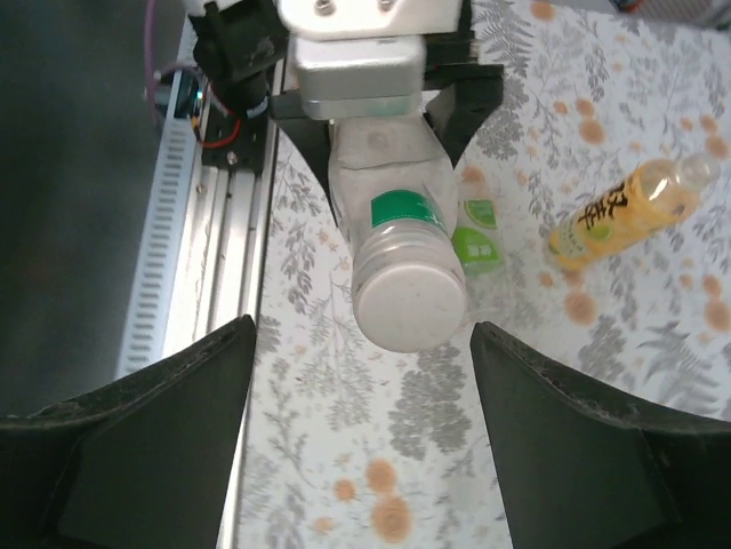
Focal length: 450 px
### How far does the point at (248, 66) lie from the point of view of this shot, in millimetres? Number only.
444

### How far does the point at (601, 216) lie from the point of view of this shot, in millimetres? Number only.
451

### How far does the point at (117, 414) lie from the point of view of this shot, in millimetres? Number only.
72

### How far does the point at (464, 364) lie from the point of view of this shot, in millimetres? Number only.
503

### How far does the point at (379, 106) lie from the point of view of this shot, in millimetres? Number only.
155

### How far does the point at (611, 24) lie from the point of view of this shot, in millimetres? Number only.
702

